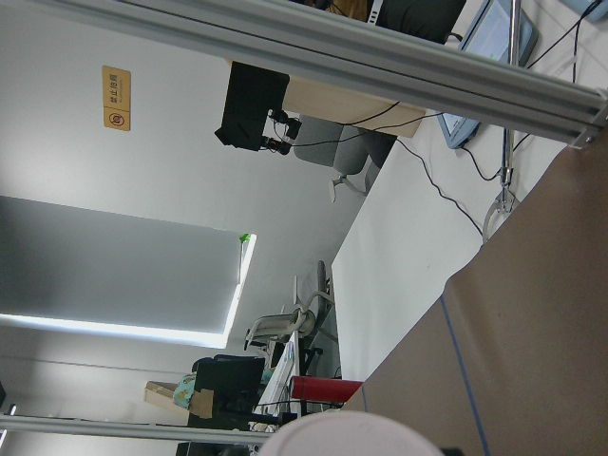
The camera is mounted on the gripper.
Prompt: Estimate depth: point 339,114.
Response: Roughly 1.23 m.

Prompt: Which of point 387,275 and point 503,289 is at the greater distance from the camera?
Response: Point 387,275, it's more distant.

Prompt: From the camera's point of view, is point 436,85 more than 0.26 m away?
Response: Yes

